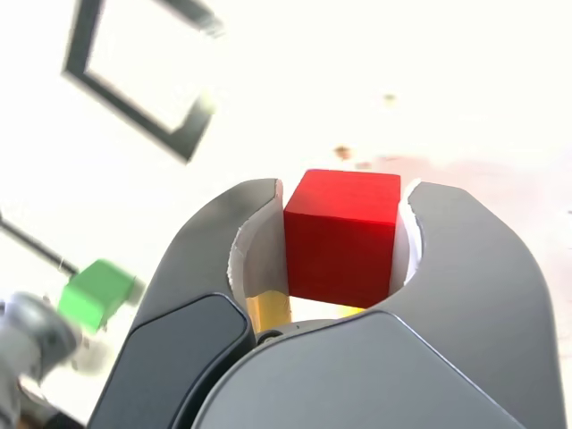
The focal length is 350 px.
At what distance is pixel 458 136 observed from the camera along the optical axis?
7.38 inches

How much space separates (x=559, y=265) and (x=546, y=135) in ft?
0.269

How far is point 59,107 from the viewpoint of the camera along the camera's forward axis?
0.817 ft

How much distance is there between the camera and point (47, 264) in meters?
0.340

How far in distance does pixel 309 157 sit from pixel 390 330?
0.166m

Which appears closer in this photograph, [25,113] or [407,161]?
[407,161]

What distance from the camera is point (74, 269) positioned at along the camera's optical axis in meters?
0.332

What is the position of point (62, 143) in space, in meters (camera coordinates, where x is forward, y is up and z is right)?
(0.264, 0.054, -0.169)

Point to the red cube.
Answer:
(342, 235)

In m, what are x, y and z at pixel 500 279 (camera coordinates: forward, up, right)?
(0.067, -0.012, 0.042)

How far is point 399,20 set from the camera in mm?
170

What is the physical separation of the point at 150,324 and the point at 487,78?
0.614 feet

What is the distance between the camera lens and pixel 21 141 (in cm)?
27.4

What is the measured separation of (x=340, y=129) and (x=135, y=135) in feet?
0.466

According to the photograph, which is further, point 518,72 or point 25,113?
point 25,113

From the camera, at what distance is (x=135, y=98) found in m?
0.229

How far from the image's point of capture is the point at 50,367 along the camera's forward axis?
1.305 ft
